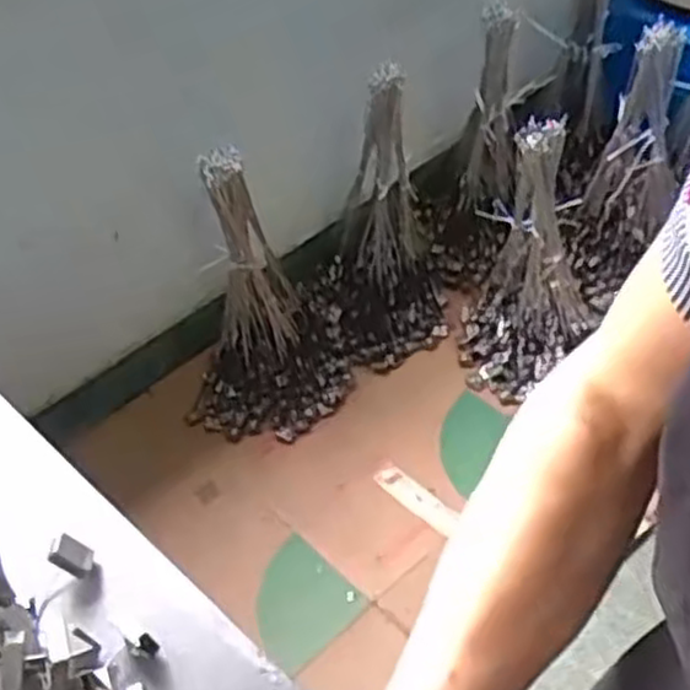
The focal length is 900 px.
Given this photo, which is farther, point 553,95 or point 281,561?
point 553,95

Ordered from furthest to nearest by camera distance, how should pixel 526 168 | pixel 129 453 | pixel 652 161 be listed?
pixel 129 453, pixel 652 161, pixel 526 168

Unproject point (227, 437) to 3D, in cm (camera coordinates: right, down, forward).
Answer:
(-23.5, 18.6, 179.2)

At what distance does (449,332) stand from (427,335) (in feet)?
0.17

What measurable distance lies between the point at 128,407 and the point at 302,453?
39.3cm

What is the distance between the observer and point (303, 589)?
146.0cm

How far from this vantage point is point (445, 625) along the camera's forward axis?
43.2 cm

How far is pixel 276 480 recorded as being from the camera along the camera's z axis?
167.6 cm

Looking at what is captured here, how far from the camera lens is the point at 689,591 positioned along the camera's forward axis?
325mm

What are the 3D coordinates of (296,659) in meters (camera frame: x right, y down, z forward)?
(-0.077, 0.502, 1.421)

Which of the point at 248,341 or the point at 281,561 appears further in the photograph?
the point at 248,341

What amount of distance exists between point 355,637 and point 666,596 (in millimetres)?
1164

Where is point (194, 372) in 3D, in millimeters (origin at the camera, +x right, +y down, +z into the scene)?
(-312, 57, 1853)

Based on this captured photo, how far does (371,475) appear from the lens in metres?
1.67

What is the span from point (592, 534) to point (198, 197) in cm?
129.5

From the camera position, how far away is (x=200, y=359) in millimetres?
1843

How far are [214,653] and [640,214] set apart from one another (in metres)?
1.42

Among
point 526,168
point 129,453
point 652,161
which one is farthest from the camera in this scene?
point 129,453

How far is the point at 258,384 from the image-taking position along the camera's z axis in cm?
182.2

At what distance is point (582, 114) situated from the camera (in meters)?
1.91

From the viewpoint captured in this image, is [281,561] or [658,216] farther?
[658,216]

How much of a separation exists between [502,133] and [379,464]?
26.66 inches

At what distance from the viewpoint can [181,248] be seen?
1.69 m
